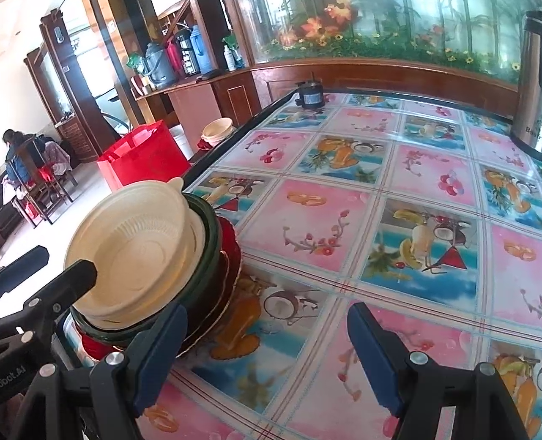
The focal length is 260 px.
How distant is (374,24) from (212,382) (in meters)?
1.440

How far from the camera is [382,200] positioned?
30.2 centimetres

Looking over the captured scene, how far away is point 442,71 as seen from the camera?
2.783 ft

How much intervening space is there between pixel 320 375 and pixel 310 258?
12.0 cm

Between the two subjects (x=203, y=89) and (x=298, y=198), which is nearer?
(x=298, y=198)

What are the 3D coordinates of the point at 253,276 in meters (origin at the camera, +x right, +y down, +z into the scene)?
(-0.018, 0.058, 0.263)

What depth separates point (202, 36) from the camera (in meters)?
1.266

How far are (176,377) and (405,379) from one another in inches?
7.99

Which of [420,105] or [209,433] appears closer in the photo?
[209,433]

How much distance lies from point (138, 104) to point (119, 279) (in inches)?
84.37

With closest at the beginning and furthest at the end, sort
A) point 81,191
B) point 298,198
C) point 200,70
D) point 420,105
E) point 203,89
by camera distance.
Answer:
point 298,198 < point 420,105 < point 203,89 < point 200,70 < point 81,191

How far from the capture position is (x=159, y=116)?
6.283ft

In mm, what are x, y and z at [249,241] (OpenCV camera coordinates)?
(-25, 25, 301)

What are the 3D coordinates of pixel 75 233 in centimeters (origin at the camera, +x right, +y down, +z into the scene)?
(-20.2, 1.1, 21.5)

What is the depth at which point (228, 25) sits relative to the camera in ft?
4.184

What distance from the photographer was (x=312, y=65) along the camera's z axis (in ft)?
3.823

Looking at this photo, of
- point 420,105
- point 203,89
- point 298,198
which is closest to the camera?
point 298,198

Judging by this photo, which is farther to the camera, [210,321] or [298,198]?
[298,198]

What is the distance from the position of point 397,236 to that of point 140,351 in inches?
10.30

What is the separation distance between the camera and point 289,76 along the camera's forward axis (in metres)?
1.271

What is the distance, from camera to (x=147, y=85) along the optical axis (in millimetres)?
1576

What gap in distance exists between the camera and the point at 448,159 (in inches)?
13.25

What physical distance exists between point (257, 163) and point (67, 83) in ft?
12.037
